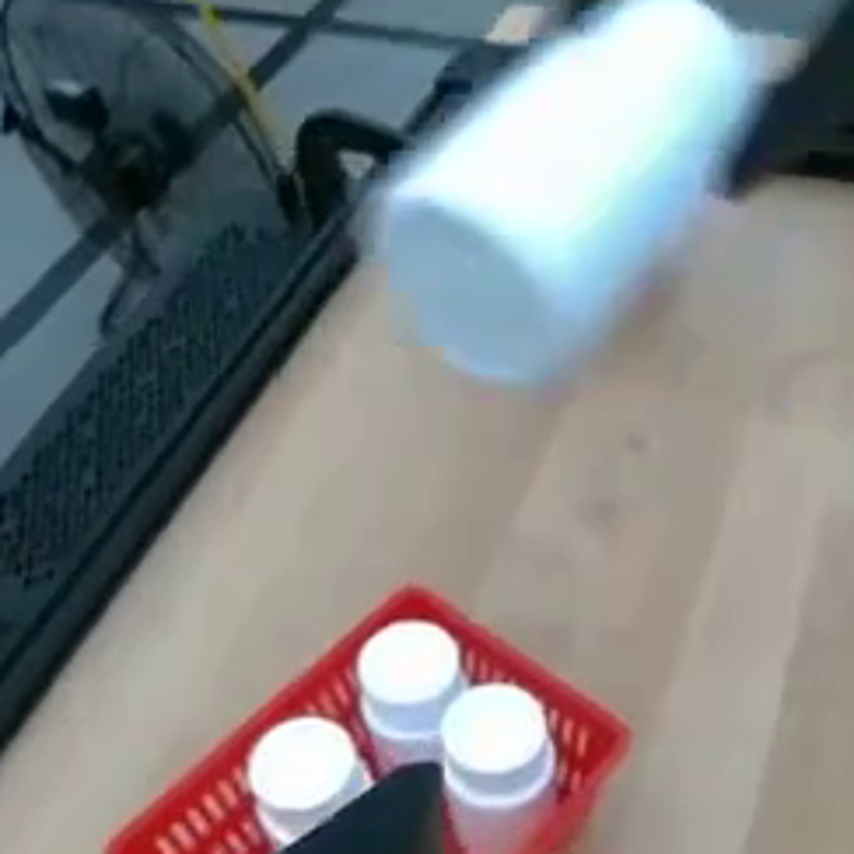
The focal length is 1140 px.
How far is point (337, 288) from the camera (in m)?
0.66
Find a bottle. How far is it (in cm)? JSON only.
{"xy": [498, 757], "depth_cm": 37.3}
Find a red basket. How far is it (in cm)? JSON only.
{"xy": [187, 848], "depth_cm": 39.8}
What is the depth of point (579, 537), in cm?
53.2
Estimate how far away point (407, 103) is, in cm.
227.2
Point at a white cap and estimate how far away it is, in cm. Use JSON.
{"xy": [302, 771], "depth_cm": 37.1}
